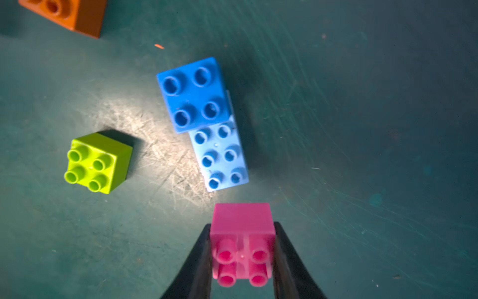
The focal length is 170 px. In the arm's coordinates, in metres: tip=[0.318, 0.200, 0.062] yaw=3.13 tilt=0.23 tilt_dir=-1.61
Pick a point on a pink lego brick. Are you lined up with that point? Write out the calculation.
Pink lego brick: pixel (243, 240)
Going straight down, the gripper lands at: (246, 242)
Offset right in the image ≈ -0.002 m
Offset up in the image ≈ 0.014 m
Image right, in the arm's axes = (cos(yaw), sin(yaw)) = (cos(3.13), sin(3.13)) = (-1.000, 0.012)
Image up, in the arm's axes = (-sin(yaw), cos(yaw)) = (-0.012, -1.000)
Move = offset right × image right + offset up × image up = -0.002 × (-1.000, 0.012) + 0.014 × (-0.012, -1.000) = (0.002, -0.014) m
Target = tip + move = (0.318, 0.200) + (0.002, -0.014) = (0.320, 0.186) m
Length of the move = √(0.002² + (-0.014)²) = 0.014 m
Lined up (within 0.02 m)? 0.014 < 0.02, so yes
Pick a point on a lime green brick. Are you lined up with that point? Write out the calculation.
Lime green brick: pixel (98, 161)
Going straight down, the gripper lands at: (246, 242)
Offset right in the image ≈ -0.104 m
Offset up in the image ≈ 0.033 m
Image right, in the arm's axes = (cos(yaw), sin(yaw)) = (cos(3.13), sin(3.13)) = (-1.000, 0.012)
Image up, in the arm's axes = (-sin(yaw), cos(yaw)) = (-0.012, -1.000)
Move = offset right × image right + offset up × image up = -0.104 × (-1.000, 0.012) + 0.033 × (-0.012, -1.000) = (0.104, -0.034) m
Target = tip + move = (0.318, 0.200) + (0.104, -0.034) = (0.422, 0.166) m
Length of the move = √(0.104² + (-0.034)²) = 0.109 m
Lined up (within 0.02 m)? 0.109 ≥ 0.02, so no
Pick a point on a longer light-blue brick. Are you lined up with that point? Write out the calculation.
Longer light-blue brick: pixel (222, 157)
Going straight down, the gripper lands at: (246, 242)
Offset right in the image ≈ -0.015 m
Offset up in the image ≈ 0.036 m
Image right, in the arm's axes = (cos(yaw), sin(yaw)) = (cos(3.13), sin(3.13)) = (-1.000, 0.012)
Image up, in the arm's axes = (-sin(yaw), cos(yaw)) = (-0.012, -1.000)
Move = offset right × image right + offset up × image up = -0.015 × (-1.000, 0.012) + 0.036 × (-0.012, -1.000) = (0.015, -0.036) m
Target = tip + move = (0.318, 0.200) + (0.015, -0.036) = (0.333, 0.164) m
Length of the move = √(0.015² + (-0.036)²) = 0.039 m
Lined up (within 0.02 m)? 0.039 ≥ 0.02, so no
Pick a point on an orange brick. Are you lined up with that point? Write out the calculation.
Orange brick: pixel (67, 12)
Going straight down, the gripper lands at: (246, 242)
Offset right in the image ≈ -0.105 m
Offset up in the image ≈ 0.119 m
Image right, in the arm's axes = (cos(yaw), sin(yaw)) = (cos(3.13), sin(3.13)) = (-1.000, 0.012)
Image up, in the arm's axes = (-sin(yaw), cos(yaw)) = (-0.012, -1.000)
Move = offset right × image right + offset up × image up = -0.105 × (-1.000, 0.012) + 0.119 × (-0.012, -1.000) = (0.104, -0.120) m
Target = tip + move = (0.318, 0.200) + (0.104, -0.120) = (0.422, 0.080) m
Length of the move = √(0.104² + (-0.120)²) = 0.159 m
Lined up (within 0.02 m)? 0.159 ≥ 0.02, so no
